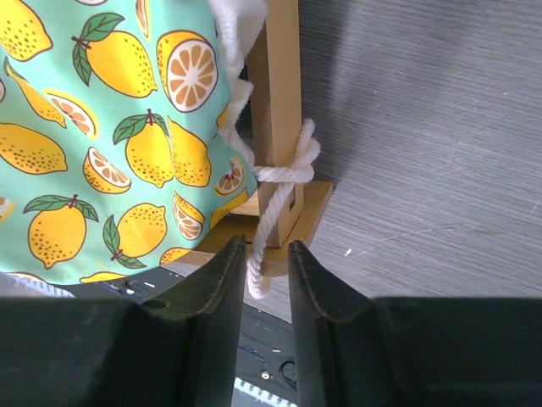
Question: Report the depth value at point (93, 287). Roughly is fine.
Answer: Around 39 cm

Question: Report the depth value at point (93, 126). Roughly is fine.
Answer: Around 11 cm

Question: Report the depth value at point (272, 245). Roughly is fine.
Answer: Around 16 cm

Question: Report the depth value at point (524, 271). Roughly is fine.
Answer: Around 23 cm

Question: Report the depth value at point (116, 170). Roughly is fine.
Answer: Around 13 cm

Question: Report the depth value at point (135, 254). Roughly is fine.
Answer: Around 13 cm

